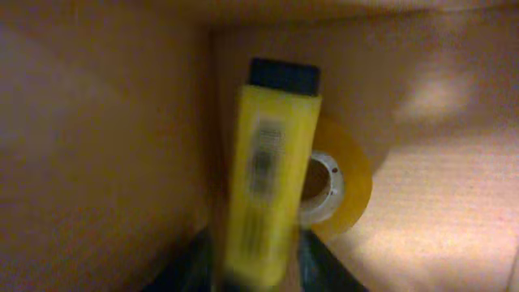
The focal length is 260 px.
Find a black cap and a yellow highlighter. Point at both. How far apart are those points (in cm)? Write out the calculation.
Black cap: at (289, 77), depth ≈ 7.4 cm
Yellow highlighter: at (280, 98), depth ≈ 7.3 cm
Offset in the image plane ≈ 0.7 cm
Depth offset = 7.4 − 7.3 = 0.1 cm
Total distance = √(offset in the image plane² + depth offset²) = √(0.7² + 0.1²) = 0.7 cm
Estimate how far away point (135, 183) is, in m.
0.074
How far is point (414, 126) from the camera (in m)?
0.107
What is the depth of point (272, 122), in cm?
7.5
